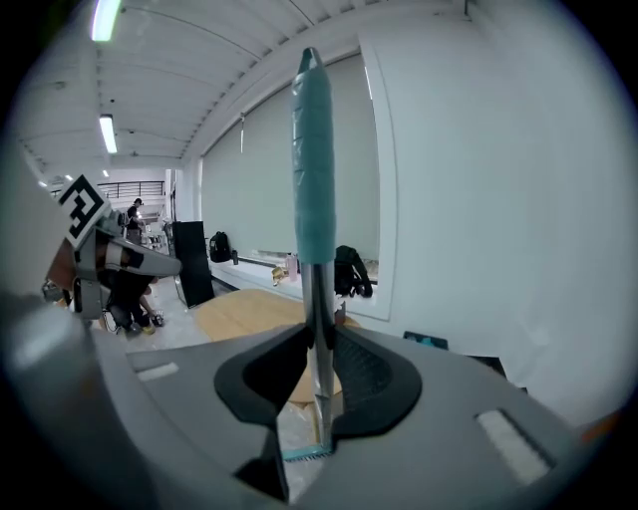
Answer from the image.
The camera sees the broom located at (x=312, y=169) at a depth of 2.8in.
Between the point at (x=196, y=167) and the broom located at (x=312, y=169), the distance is 163.8in.
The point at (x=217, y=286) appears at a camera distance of 87.4in.
